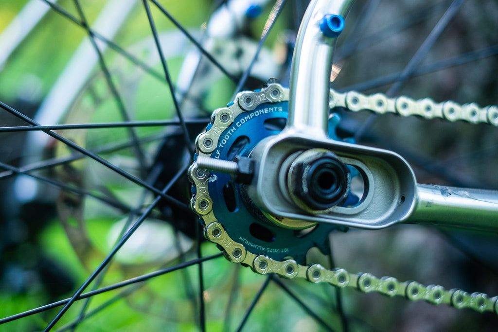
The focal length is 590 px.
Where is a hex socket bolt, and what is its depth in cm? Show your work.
Position in the image: (230, 167)
Edge pixels: (195, 161), (253, 172)
Size in the image = sqrt((253 - 195)^2 + (172 - 161)^2) = 59 px
Real size ≈ 2.3 cm
Depth = focal length * real size / size in the image = 590 * 2.3 / 59 = 23.0 cm
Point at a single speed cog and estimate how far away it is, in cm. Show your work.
Position in the image: (232, 195)
Edge pixels: (231, 103), (268, 256)
Size in the image = sqrt((268 - 231)^2 + (256 - 103)^2) = 157 px
Real size ≈ 6.9 cm
Depth = focal length * real size / size in the image = 590 * 6.9 / 157 = 25.9 cm
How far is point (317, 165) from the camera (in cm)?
22.5
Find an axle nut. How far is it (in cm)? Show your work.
Position in the image: (318, 181)
Edge pixels: (291, 164), (346, 197)
Size in the image = sqrt((346 - 291)^2 + (197 - 164)^2) = 64 px
Real size ≈ 2.5 cm
Depth = focal length * real size / size in the image = 590 * 2.5 / 64 = 23.0 cm
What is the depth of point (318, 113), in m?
0.238
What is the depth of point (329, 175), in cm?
22.8
